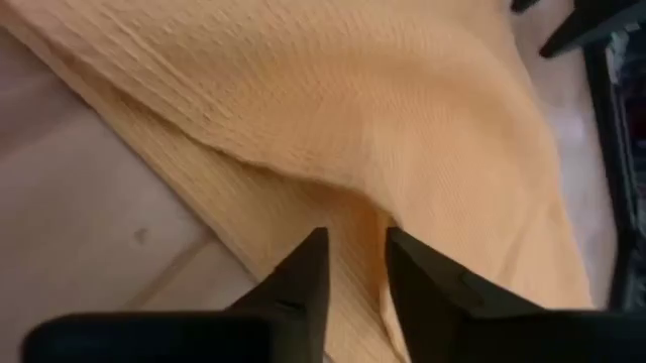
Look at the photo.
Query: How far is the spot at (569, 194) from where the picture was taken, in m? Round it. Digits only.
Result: 0.35
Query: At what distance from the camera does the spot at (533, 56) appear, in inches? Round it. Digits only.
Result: 11
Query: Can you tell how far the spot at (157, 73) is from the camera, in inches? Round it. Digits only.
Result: 3
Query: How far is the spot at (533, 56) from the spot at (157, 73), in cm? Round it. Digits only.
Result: 31
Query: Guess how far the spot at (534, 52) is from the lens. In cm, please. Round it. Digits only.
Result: 29
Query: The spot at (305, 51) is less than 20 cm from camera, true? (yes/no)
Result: Yes
